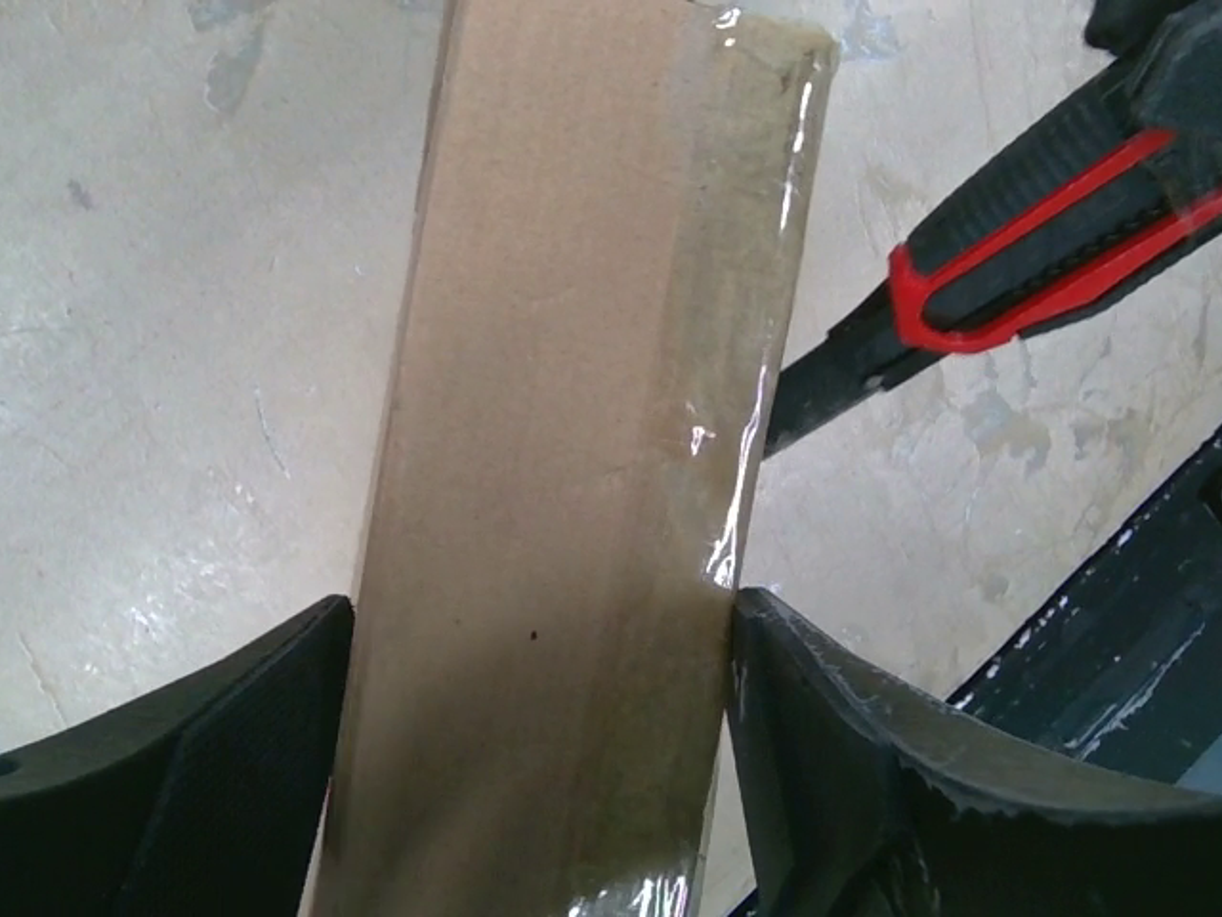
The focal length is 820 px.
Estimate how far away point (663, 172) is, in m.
0.127
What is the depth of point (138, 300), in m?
0.275
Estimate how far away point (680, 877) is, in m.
0.130
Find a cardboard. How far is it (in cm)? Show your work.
Location: (629, 115)
Edge pixels: (382, 440), (750, 498)
Size in the image = sqrt((750 - 382)^2 + (498 - 440)^2) = 373 px
Real size: about 5.8 cm
Distance from the camera = focal length * real size / size in the image = 820 * 5.8 / 373 = 12.8 cm
